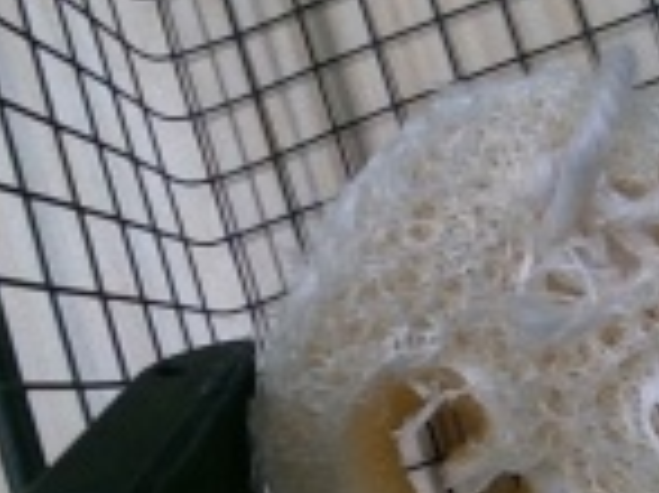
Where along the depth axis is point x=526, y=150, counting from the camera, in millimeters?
About 80 mm from the camera.

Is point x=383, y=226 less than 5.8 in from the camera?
yes

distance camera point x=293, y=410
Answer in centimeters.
8.5 cm or so.

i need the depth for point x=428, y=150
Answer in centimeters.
About 8.3 cm from the camera.

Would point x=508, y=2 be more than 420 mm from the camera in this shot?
no

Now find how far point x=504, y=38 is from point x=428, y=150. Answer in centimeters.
Straight line: 11.0 cm.

